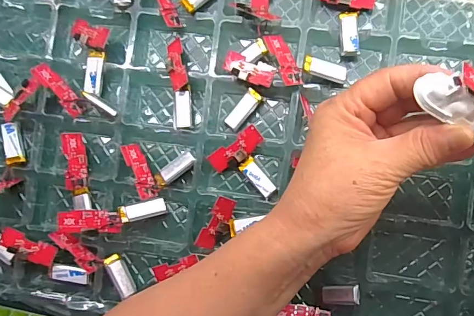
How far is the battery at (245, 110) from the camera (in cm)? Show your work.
Edges: (258, 92), (229, 129)
Actual size ≈ 3.6 cm
Size in the image = √((258 - 229)² + (129 - 92)²) = 47 px
Focal length ≈ 420 px
Distance = focal length · actual size / size in the image = 420 · 3.6 / 47 = 32.2 cm
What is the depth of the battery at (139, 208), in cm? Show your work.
Edges: (119, 216), (166, 204)
Actual size ≈ 3.7 cm
Size in the image = √((166 - 119)² + (216 - 204)²) = 49 px
Distance = focal length · actual size / size in the image = 420 · 3.7 / 49 = 31.7 cm
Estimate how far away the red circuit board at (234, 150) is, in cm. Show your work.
Edges: (212, 169), (260, 133)
Actual size ≈ 4.5 cm
Size in the image = √((260 - 212)² + (169 - 133)²) = 60 px
Distance = focal length · actual size / size in the image = 420 · 4.5 / 60 = 31.5 cm
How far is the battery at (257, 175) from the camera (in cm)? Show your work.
Edges: (244, 160), (272, 196)
Actual size ≈ 3.5 cm
Size in the image = √((272 - 244)² + (196 - 160)²) = 46 px
Distance = focal length · actual size / size in the image = 420 · 3.5 / 46 = 32.0 cm
